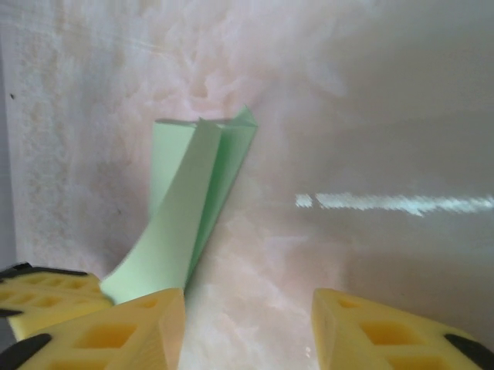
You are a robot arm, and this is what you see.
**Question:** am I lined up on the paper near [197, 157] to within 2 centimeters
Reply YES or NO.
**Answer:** NO

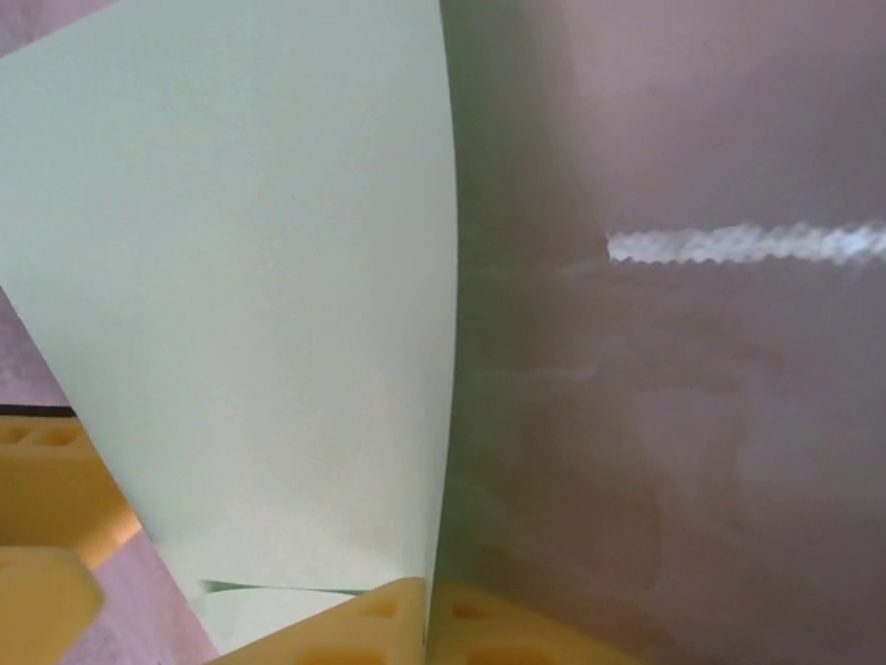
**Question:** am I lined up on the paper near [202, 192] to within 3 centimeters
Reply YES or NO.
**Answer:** NO

